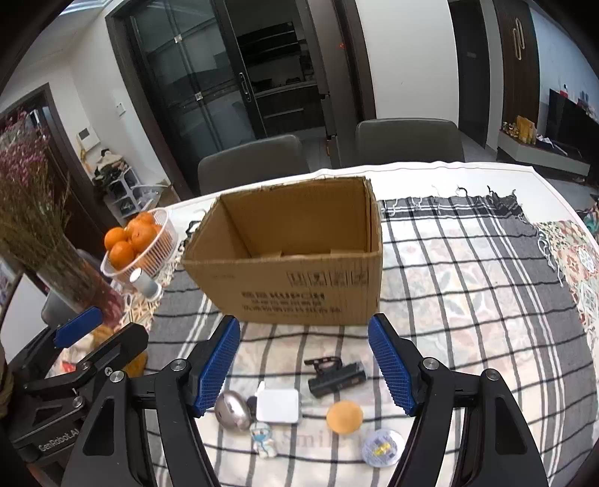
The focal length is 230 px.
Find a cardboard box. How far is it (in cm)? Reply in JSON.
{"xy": [250, 266], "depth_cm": 22.7}
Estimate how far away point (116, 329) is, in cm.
40.0
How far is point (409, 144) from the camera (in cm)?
59.6
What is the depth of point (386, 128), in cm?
59.3
